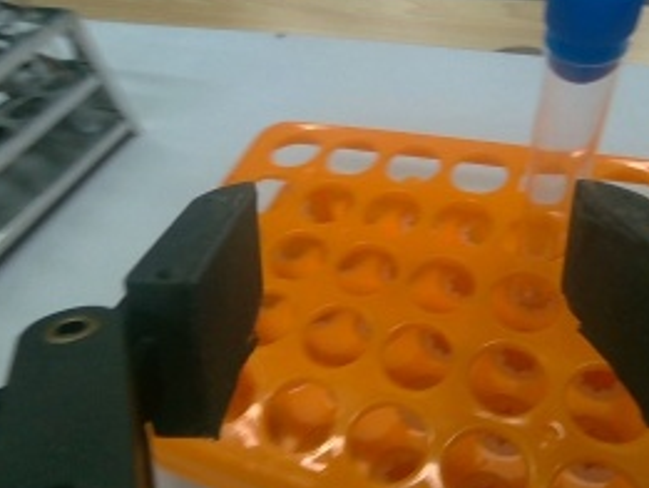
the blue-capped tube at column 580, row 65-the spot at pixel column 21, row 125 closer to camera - the blue-capped tube at column 580, row 65
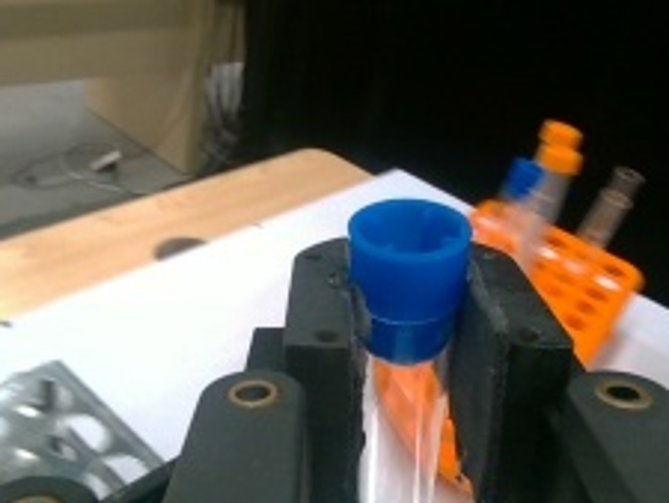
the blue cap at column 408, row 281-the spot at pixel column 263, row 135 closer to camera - the blue cap at column 408, row 281
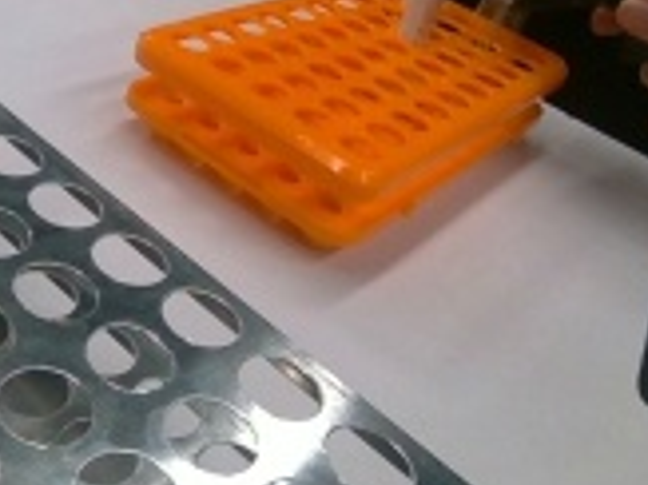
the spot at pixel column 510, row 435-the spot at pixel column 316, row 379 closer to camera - the spot at pixel column 316, row 379
